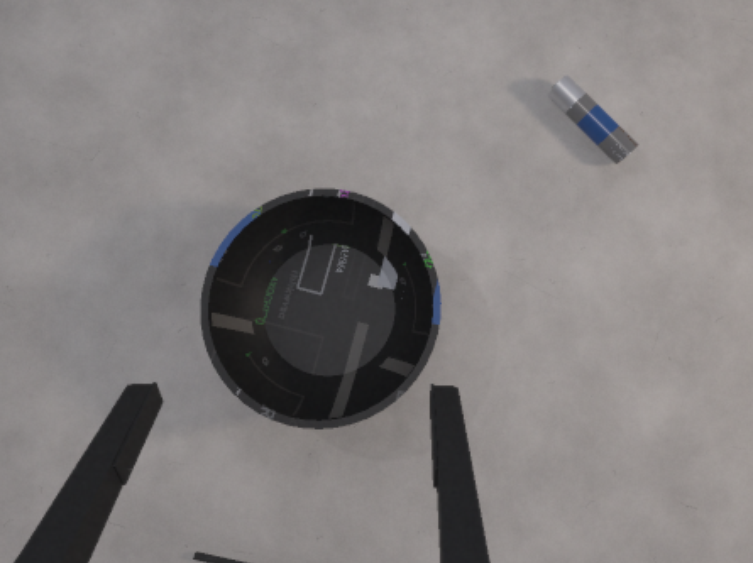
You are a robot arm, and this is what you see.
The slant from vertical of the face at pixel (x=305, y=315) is 90°.
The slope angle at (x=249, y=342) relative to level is 55°.
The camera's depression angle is 84°.
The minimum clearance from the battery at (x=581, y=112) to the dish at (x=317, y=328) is 13.9 cm.
